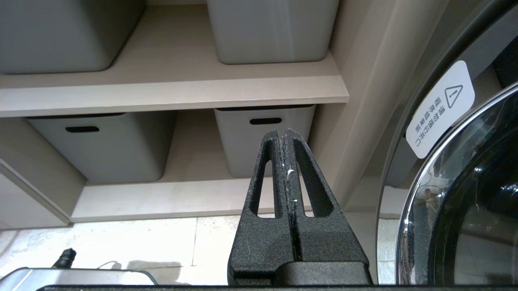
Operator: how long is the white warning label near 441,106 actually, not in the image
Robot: 8.4 cm
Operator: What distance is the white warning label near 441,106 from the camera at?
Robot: 21.9 cm
